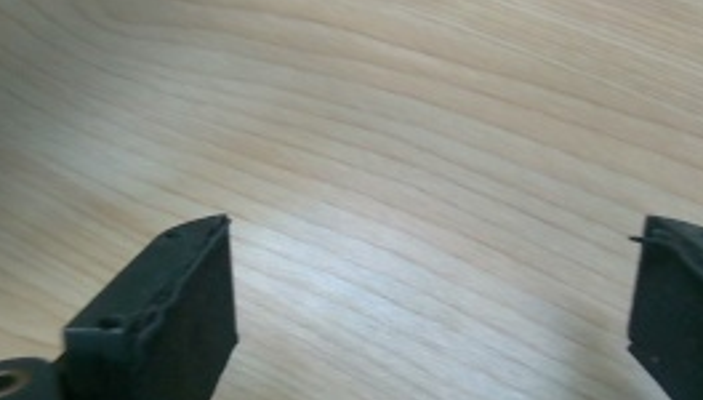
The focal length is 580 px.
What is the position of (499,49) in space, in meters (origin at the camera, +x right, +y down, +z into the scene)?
(0.040, -0.040, 0.154)

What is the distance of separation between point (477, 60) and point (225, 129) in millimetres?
69

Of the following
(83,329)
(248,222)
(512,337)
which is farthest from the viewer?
(248,222)

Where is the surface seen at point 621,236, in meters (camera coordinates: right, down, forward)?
(0.061, 0.008, 0.126)

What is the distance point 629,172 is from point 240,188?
9.4 cm

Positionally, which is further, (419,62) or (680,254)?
(419,62)

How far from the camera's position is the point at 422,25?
0.527ft

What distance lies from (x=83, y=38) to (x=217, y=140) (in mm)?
58

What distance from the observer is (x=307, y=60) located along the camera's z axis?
16.0 centimetres

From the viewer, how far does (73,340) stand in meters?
0.063

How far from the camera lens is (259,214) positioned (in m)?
0.141

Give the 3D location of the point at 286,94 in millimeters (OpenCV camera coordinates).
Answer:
(-17, -28, 156)

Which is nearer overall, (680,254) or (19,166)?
(680,254)

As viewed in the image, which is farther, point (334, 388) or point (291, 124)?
point (291, 124)

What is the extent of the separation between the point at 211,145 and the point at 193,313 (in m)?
0.082

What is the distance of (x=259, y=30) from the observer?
0.167 metres

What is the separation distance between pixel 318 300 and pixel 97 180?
67mm

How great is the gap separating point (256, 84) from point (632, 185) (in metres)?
0.099

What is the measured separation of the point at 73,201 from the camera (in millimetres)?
150

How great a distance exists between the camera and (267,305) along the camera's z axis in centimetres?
13.1

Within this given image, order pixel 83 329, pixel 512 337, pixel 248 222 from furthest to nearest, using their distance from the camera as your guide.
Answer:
1. pixel 248 222
2. pixel 512 337
3. pixel 83 329

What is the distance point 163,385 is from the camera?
0.068m

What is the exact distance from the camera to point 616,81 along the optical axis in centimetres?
14.5
